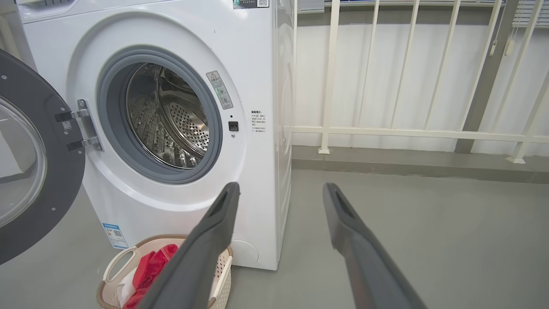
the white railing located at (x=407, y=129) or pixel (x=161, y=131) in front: Pixel (x=161, y=131)
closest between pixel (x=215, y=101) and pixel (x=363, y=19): Pixel (x=215, y=101)
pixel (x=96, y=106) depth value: 20.2 in
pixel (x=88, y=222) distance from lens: 34.4 in
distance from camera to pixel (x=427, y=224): 30.3 in
